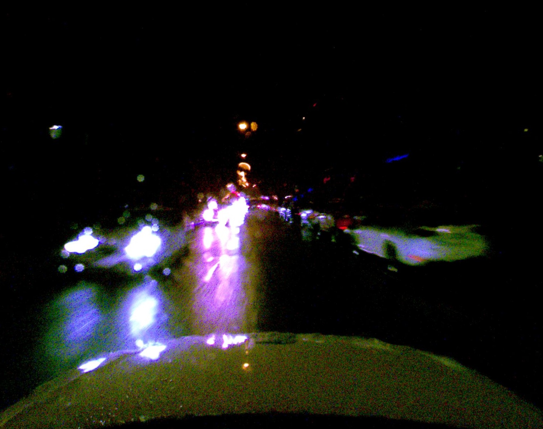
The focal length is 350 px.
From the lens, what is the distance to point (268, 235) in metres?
15.8

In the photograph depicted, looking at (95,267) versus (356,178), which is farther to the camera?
(356,178)

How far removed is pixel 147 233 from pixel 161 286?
75.9 inches

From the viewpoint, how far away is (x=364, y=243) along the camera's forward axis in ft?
30.5

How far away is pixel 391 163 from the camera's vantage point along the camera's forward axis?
138ft

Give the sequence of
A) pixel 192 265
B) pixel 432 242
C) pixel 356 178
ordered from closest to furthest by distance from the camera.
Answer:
1. pixel 432 242
2. pixel 192 265
3. pixel 356 178

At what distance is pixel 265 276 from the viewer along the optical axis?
7.26 metres

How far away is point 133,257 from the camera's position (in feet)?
24.9

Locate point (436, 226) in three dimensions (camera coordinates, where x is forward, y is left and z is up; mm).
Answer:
(6705, -3114, -216)

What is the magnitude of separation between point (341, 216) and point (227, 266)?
19.0 feet

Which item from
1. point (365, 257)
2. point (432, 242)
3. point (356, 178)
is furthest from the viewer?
point (356, 178)

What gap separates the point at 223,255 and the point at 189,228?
1483mm

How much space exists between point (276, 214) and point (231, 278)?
107 ft

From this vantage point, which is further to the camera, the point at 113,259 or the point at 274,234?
the point at 274,234

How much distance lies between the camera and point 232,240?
13.9 meters

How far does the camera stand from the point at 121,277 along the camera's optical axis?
740 centimetres

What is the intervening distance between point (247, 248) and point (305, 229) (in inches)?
300

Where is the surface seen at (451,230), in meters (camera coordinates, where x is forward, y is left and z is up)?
(6.71, -3.39, -0.30)

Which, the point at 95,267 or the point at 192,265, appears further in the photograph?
the point at 192,265

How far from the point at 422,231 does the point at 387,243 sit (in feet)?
3.65

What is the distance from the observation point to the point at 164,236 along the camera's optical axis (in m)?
8.18

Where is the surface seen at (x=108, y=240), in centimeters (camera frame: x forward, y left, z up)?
(757, 356, -56)

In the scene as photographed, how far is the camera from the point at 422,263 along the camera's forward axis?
668cm
